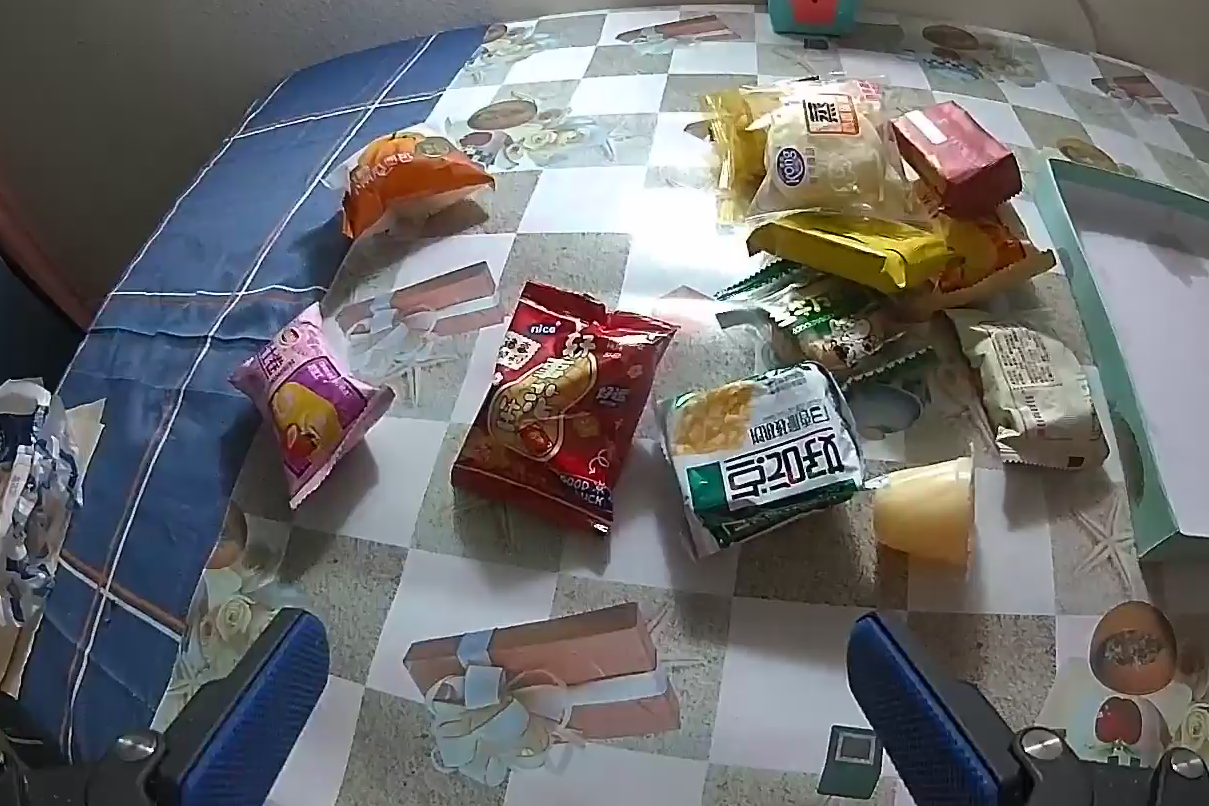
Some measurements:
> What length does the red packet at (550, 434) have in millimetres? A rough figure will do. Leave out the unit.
88
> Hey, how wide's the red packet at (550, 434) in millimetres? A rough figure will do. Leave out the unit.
59
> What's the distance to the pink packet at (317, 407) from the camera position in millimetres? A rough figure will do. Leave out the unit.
253
